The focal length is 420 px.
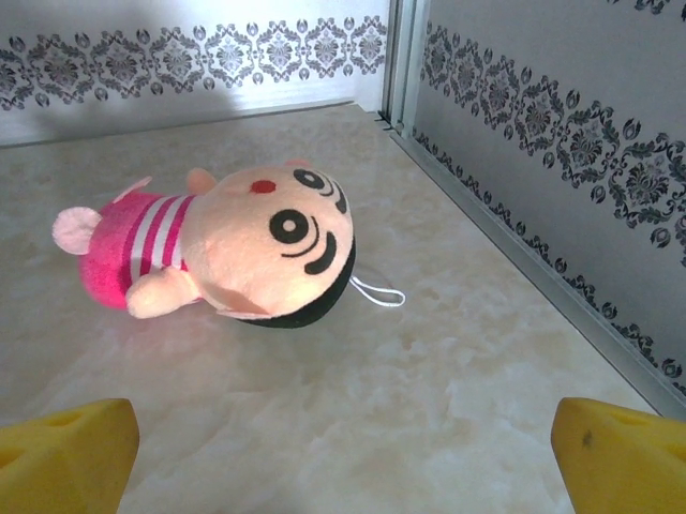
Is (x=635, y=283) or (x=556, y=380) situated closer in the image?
(x=556, y=380)

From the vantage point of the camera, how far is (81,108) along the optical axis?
18.77 inches

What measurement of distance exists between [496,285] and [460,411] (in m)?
0.115

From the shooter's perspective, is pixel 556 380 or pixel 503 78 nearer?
pixel 556 380

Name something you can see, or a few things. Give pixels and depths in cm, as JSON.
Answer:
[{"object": "pink plush toy", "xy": [225, 252], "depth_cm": 23.0}]

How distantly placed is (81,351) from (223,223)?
131 mm

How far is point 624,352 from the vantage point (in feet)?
0.988

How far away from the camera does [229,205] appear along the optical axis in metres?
0.241

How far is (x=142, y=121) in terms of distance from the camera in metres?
0.507

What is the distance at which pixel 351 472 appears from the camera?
216mm

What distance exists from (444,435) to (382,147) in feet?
1.113

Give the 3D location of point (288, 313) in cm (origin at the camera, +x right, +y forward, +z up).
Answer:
(-2.9, 22.7, -2.8)

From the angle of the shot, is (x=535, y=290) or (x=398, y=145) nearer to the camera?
(x=535, y=290)

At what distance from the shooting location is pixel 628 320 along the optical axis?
331mm

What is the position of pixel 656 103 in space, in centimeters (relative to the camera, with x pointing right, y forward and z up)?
(21.1, 28.0, 10.6)

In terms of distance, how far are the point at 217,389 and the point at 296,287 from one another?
83 millimetres

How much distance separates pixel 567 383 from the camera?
0.258 metres

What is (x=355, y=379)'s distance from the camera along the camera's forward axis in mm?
257
